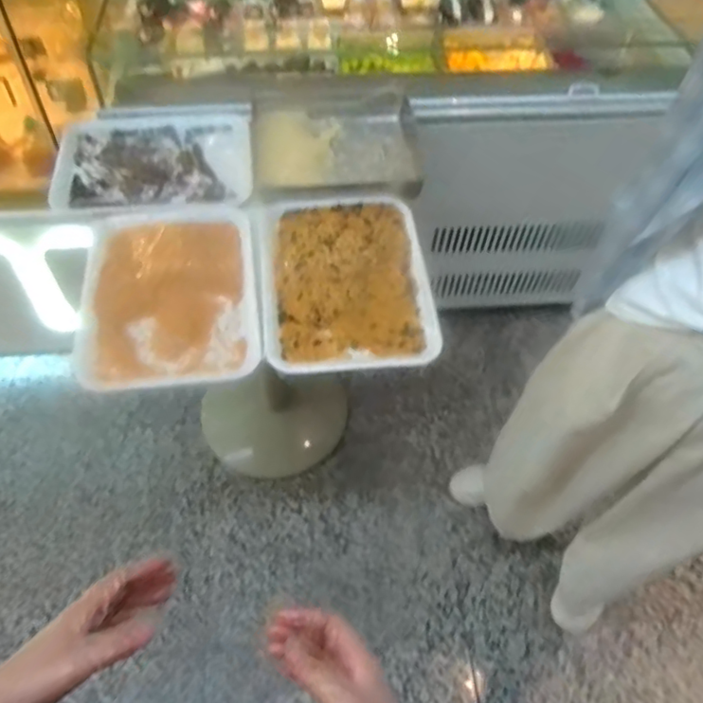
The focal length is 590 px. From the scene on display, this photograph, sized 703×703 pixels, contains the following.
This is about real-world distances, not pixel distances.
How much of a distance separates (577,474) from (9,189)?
4.775 feet

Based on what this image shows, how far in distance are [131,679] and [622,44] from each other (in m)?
2.217

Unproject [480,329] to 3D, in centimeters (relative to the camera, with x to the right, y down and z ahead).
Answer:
(42.7, -7.5, 198.0)

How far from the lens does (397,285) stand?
3.445 feet

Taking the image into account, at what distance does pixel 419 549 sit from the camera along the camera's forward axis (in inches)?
60.83

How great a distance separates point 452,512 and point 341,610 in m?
0.388

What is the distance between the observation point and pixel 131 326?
3.223ft

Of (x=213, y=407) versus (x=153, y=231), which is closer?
(x=153, y=231)

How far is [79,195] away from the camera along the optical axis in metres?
1.187

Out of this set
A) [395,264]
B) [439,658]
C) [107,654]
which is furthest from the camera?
[439,658]

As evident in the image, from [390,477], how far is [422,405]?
0.266 m

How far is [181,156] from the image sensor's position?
49.34 inches

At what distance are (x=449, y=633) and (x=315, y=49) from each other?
5.088 ft

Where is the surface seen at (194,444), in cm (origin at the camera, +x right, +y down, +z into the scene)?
(-46.4, 27.5, 172.2)

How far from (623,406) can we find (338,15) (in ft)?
5.031

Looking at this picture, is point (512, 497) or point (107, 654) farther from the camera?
point (512, 497)

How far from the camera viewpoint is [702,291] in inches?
27.59

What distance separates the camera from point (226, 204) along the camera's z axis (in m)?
1.173

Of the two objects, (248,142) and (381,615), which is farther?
(381,615)

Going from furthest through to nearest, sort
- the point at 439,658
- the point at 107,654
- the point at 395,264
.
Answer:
1. the point at 439,658
2. the point at 395,264
3. the point at 107,654

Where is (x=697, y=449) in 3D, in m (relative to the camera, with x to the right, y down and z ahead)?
(0.467, 0.132, 0.820)

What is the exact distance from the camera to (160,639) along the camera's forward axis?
4.597 feet

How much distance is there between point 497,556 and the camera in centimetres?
154.5
